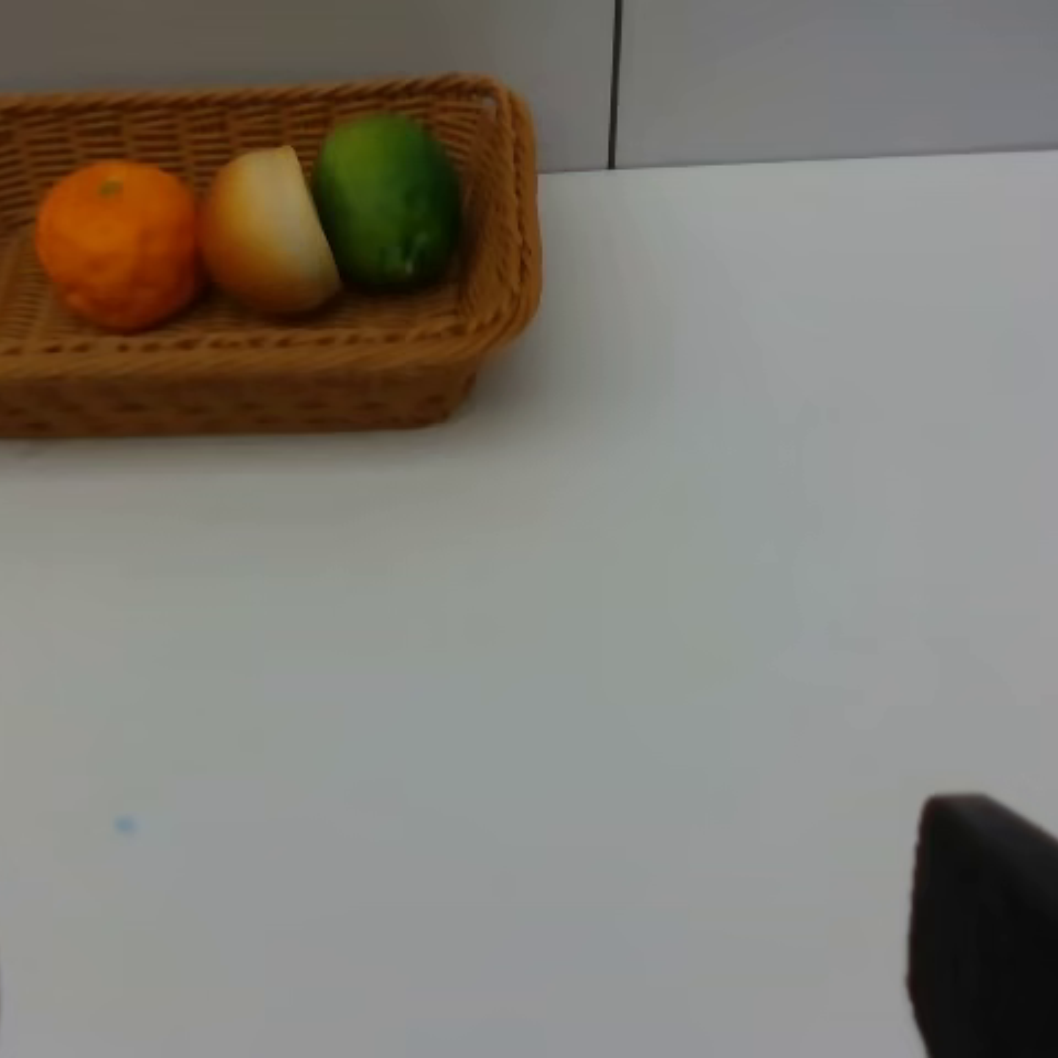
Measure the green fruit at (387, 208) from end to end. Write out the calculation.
Actual size ~ 7.0 cm
Endpoints: (387, 115), (387, 287)
Apparent size = 287 - 115 = 172 px
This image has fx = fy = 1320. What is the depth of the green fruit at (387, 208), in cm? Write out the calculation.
Depth = focal length * actual size / apparent size = 1320 * 7.0 / 172 = 53.7 cm
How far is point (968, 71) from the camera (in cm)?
58.9
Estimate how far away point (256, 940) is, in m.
0.373
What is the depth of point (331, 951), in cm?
36.9
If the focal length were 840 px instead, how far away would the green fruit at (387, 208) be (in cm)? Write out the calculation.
Depth = focal length * actual size / apparent size = 840 * 7.0 / 172 = 34.2 cm
